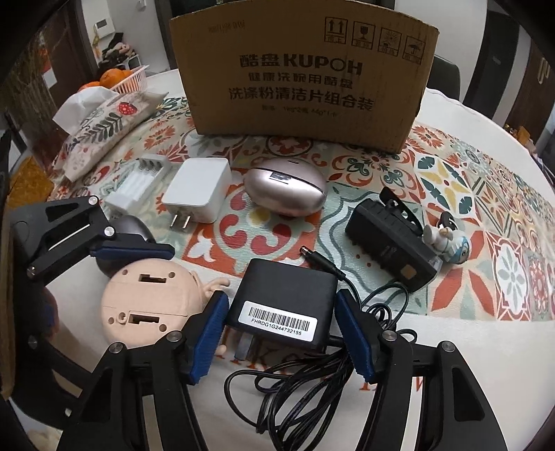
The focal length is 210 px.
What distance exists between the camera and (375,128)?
0.166 metres

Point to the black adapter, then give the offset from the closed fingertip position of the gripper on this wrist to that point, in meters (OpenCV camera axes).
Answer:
(284, 305), offset (0.001, -0.005, -0.032)

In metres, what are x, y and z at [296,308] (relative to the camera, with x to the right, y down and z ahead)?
(0.007, 0.033, 0.096)

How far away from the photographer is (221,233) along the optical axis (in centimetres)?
15.6

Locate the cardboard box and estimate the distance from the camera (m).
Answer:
(305, 76), 0.136 m

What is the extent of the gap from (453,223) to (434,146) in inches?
5.42

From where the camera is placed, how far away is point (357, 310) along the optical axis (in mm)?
91

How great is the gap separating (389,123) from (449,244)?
11.8cm

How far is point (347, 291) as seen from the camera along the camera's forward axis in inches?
4.13

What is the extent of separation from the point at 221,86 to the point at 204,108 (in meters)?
0.033

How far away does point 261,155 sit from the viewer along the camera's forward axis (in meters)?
0.198

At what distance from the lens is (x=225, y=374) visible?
0.108 meters

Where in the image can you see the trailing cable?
[305,400]

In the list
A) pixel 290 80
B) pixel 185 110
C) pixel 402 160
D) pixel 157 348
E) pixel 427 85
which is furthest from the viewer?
pixel 427 85

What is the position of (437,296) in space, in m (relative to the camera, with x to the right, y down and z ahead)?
(0.117, 0.043, 0.123)

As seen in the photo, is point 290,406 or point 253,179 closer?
point 290,406

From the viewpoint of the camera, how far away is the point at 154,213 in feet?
0.555

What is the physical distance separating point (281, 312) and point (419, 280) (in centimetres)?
9.1

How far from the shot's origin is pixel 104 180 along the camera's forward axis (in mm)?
204

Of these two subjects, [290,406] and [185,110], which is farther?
[185,110]
